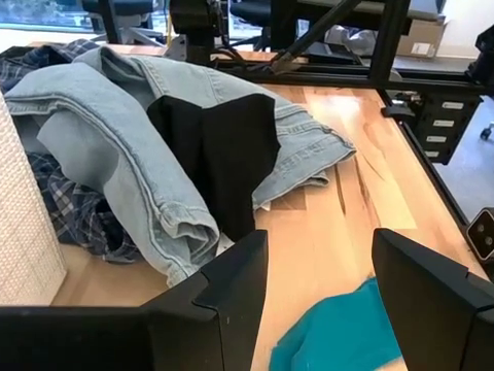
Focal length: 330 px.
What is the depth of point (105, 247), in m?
0.313
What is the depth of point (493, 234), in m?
0.350
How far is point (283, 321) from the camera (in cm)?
30.5
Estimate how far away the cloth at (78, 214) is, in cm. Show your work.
Physical span ≈ 12.7 cm
Edges: (39, 153), (108, 260)
Span in pixels = √((108 - 39)² + (260 - 153)²) = 127 px
Depth = focal length × physical span / span in pixels = 330 × 12.7 / 127 = 33.0 cm
